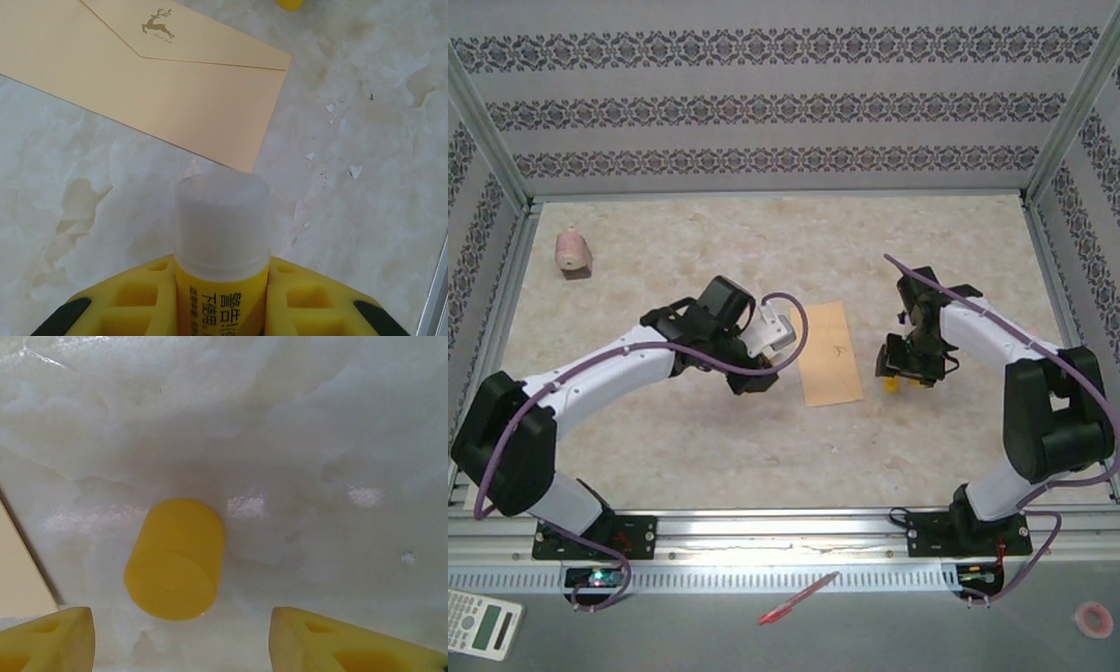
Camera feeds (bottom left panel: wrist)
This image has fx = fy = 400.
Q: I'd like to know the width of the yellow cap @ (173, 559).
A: 0.9 inches
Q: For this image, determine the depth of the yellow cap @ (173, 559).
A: 3.9 inches
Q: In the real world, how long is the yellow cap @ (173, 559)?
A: 1.3 inches
